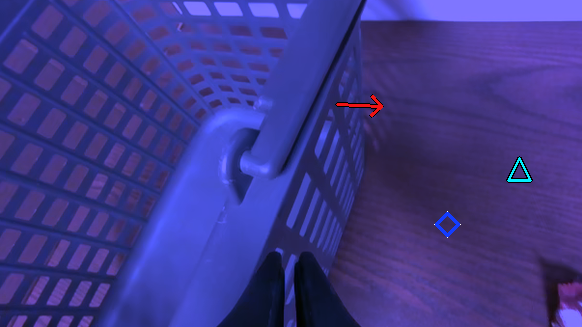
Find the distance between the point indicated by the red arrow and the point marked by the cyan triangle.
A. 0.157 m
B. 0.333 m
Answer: A
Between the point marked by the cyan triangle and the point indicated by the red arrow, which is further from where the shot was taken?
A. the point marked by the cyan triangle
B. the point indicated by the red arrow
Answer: B
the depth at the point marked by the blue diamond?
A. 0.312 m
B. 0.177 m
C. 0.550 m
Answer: A
